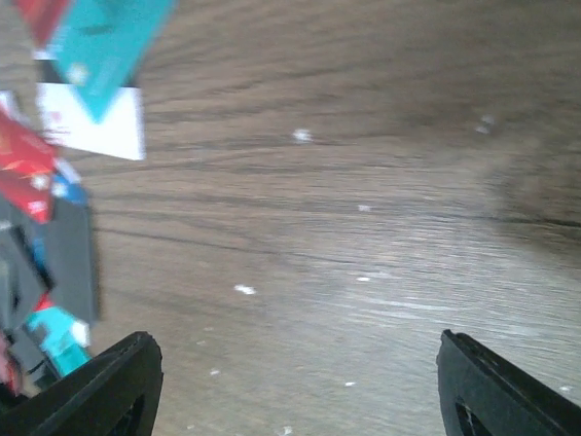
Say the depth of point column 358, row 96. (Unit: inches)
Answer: 5.3
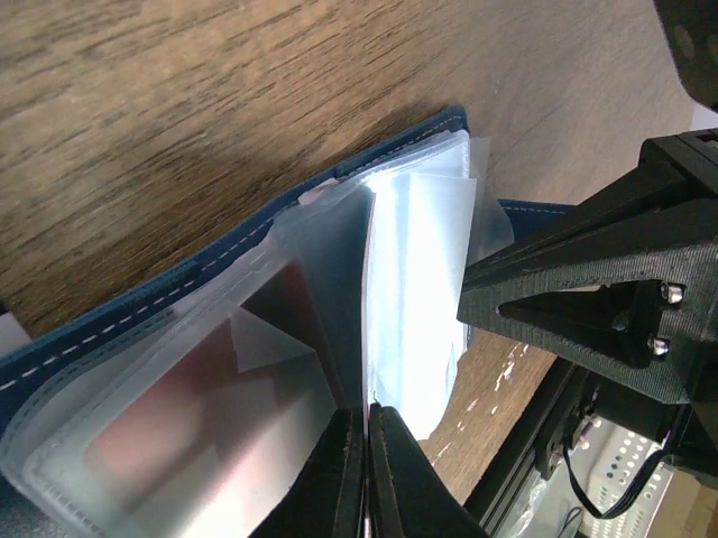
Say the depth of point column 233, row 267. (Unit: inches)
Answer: 3.8
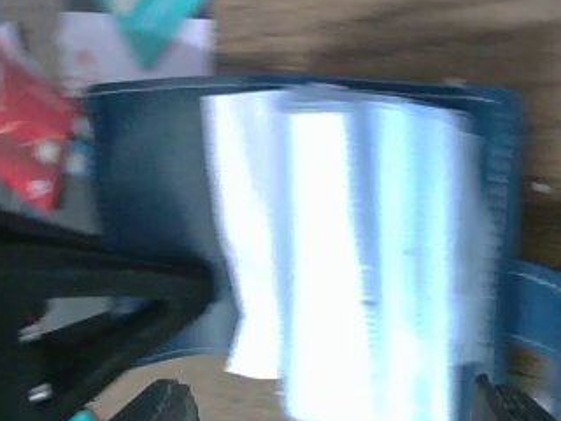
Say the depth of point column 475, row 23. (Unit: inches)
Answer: 6.8
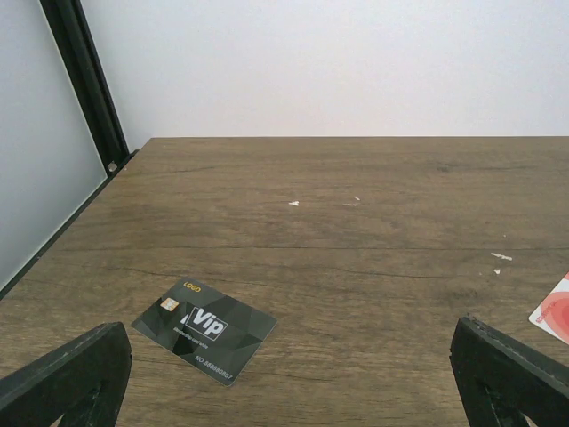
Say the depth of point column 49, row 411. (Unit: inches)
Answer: 2.5
